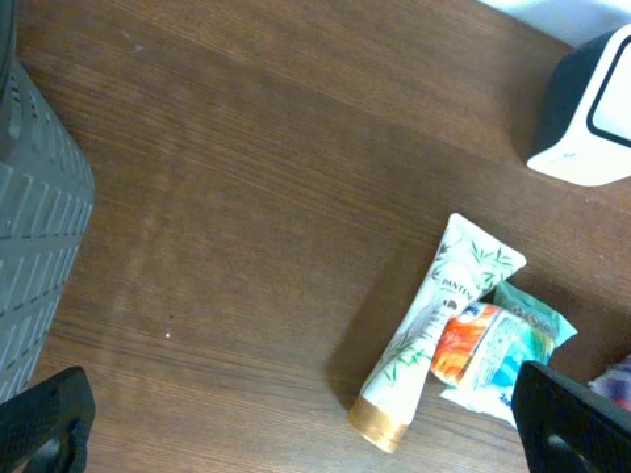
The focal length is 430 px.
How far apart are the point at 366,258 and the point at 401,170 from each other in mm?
91

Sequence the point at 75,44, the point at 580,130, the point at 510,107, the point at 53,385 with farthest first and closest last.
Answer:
the point at 510,107
the point at 580,130
the point at 75,44
the point at 53,385

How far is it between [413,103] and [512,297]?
204mm

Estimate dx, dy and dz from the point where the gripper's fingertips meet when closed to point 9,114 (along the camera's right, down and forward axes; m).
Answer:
(-0.099, -0.075, 0.044)

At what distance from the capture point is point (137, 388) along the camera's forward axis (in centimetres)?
35.1

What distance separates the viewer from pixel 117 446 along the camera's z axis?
346mm

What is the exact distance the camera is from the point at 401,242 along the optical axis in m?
0.41

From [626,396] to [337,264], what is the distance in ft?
0.96

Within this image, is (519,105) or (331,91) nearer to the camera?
(331,91)

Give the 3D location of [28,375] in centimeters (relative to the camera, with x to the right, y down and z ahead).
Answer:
(-20.1, 9.7, 29.1)

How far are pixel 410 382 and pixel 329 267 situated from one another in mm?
121

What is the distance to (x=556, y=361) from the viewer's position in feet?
1.45

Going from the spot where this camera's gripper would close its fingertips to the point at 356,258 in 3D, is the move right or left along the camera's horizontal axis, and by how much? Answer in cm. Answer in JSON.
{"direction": "right", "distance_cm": 4.1}

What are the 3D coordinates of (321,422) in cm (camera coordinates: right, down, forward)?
(0.5, 16.9, 38.6)

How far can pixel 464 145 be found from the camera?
42.3cm

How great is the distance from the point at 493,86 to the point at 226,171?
0.28 metres

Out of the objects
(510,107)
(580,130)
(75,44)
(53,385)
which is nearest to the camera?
(53,385)

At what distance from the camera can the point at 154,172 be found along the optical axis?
1.175 ft

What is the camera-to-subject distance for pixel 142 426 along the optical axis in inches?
13.83

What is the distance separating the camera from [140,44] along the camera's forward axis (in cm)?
35.7

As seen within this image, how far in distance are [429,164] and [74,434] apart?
1.246 ft

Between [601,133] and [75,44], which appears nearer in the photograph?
[75,44]

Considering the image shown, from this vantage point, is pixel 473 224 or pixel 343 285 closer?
pixel 343 285

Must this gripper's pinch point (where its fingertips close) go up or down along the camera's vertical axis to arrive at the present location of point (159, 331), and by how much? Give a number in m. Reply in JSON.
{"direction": "down", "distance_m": 0.046}

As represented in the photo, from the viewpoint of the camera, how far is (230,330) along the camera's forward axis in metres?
0.37

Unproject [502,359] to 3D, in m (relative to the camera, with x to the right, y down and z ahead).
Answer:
(0.164, 0.107, 0.374)

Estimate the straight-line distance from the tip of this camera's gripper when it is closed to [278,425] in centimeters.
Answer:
31.3
